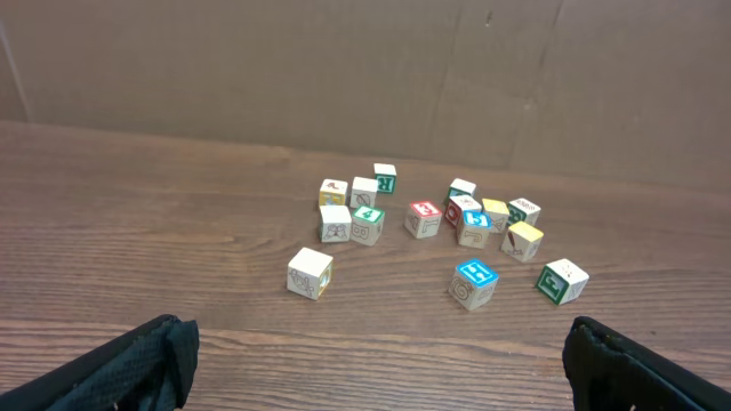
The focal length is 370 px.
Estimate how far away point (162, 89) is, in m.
0.57
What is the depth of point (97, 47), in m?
0.54
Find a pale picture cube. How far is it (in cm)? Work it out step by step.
Location: (473, 283)
Edge pixels: (460, 302), (485, 265)
Size in the image = √((485 − 460)² + (302 − 265)²) = 45 px
Physical size ≈ 4.2 cm
Distance from the camera = focal length × physical size ÷ size in the image = 370 × 4.2 ÷ 45 = 34.5 cm
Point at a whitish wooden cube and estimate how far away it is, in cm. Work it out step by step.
Location: (562, 279)
Edge pixels: (549, 297), (574, 264)
Size in the image = √((574 − 549)² + (297 − 264)²) = 41 px
Physical size ≈ 4.1 cm
Distance from the camera = focal length × physical size ÷ size in the image = 370 × 4.1 ÷ 41 = 37.0 cm
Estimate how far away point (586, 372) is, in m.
0.08
